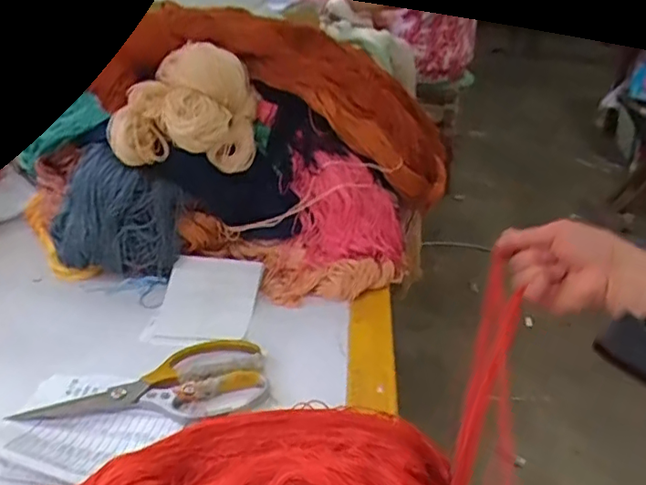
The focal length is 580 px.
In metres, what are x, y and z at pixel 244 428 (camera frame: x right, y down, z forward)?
(-0.063, 0.150, 0.469)

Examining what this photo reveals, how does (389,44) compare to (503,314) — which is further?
(389,44)

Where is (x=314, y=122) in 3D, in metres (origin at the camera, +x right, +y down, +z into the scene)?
(-0.010, -0.142, 0.688)

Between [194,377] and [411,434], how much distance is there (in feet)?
0.663

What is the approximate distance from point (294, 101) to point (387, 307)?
0.878ft

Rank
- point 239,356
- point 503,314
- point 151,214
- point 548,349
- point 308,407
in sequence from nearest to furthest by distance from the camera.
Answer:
point 503,314 < point 308,407 < point 239,356 < point 151,214 < point 548,349

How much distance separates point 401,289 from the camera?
2.756 ft

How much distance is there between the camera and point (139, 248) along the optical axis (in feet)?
2.150

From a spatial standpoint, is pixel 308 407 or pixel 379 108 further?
pixel 379 108

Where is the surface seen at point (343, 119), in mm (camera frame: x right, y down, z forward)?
(24, -145, 685)

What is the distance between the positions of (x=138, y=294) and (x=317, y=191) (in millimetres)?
242

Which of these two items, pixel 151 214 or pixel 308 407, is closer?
pixel 308 407

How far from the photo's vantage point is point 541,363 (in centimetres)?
152.7

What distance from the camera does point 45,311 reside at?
657 mm

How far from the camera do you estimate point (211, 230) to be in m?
0.699

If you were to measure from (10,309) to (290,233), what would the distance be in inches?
12.91

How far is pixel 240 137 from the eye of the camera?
26.79 inches

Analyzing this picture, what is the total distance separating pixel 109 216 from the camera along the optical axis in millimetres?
640

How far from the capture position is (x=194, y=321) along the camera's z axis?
2.036ft

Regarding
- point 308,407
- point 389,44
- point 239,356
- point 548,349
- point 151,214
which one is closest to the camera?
point 308,407

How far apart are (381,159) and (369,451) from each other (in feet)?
1.213

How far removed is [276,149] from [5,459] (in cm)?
41.5

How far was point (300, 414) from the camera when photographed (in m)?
0.472
